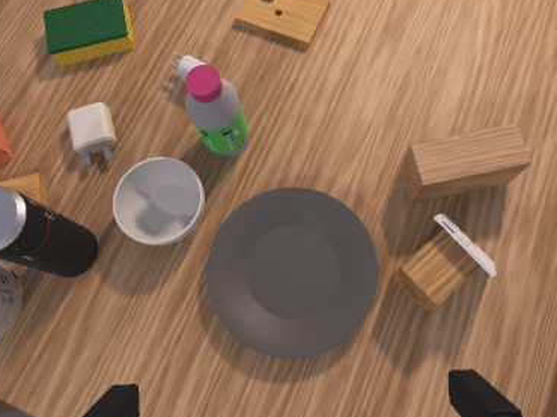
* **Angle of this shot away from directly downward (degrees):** 17
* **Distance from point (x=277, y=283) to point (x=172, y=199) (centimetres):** 14
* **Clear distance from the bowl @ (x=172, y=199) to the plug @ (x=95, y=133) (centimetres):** 5
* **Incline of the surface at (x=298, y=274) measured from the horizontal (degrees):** 0
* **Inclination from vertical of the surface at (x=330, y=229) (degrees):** 65
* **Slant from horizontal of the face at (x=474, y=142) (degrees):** 0
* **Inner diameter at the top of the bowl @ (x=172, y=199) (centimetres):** 8
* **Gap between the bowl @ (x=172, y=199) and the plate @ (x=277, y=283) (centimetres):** 2
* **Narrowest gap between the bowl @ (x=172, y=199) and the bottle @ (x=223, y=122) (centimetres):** 3
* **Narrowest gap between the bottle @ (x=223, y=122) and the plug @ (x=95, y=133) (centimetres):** 9
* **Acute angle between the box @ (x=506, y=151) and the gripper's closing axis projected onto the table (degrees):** 9
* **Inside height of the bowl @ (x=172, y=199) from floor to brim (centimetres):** 3
